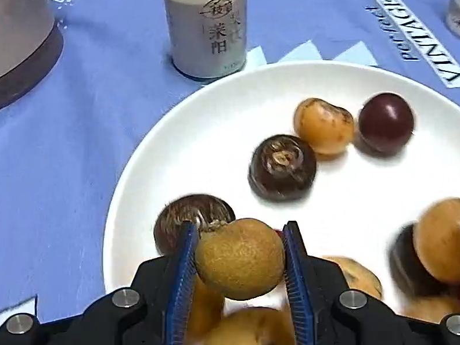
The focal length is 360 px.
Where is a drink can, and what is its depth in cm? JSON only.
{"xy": [207, 19], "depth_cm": 25.0}
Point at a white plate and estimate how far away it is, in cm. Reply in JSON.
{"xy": [146, 187], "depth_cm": 19.4}
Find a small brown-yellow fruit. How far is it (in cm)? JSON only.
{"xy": [239, 258], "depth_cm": 10.2}
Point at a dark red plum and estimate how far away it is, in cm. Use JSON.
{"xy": [385, 122], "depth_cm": 21.5}
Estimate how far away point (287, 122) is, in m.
0.249
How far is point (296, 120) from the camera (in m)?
0.217
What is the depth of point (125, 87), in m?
0.288
